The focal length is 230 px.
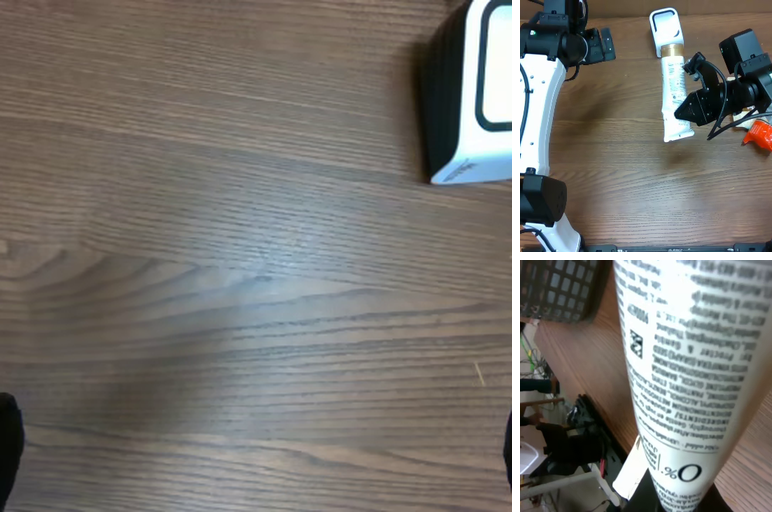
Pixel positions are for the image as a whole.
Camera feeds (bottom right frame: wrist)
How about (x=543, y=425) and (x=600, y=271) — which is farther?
(x=600, y=271)

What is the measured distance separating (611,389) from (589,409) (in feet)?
0.262

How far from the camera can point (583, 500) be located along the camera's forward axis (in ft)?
7.176

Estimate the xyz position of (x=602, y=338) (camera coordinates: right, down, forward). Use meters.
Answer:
(-0.105, -0.117, 0.580)

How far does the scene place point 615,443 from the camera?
50.6 cm

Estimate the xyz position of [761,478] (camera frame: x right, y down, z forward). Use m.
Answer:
(0.160, 0.129, 0.296)

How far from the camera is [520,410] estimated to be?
2200mm

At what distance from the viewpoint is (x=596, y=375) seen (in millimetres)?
590

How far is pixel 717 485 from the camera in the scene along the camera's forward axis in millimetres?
343

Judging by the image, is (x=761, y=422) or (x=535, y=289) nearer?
(x=761, y=422)

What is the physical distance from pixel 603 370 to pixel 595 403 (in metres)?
0.087

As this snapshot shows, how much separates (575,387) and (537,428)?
0.853 ft

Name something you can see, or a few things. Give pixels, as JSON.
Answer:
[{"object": "tube", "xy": [700, 365]}]

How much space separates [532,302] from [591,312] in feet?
0.482

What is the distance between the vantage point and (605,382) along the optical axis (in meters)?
0.564

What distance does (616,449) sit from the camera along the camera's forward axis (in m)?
0.492

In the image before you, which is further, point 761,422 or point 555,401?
point 555,401

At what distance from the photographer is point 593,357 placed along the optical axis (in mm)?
606
